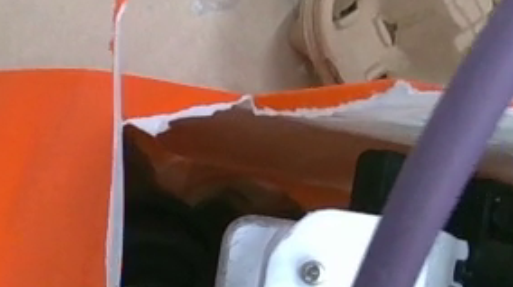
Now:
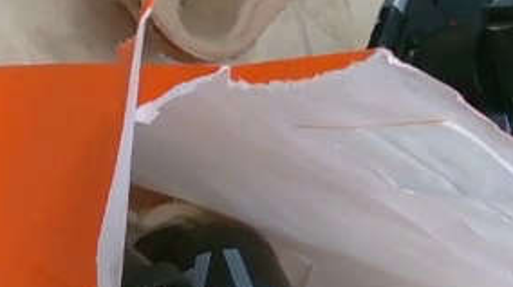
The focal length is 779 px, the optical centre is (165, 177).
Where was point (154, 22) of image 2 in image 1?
hidden
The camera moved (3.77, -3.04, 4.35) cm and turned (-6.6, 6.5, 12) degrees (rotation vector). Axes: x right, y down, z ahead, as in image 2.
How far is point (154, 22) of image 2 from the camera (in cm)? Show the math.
Match in image 1: hidden, so can't triangulate
Estimated depth ~ 36.4 cm
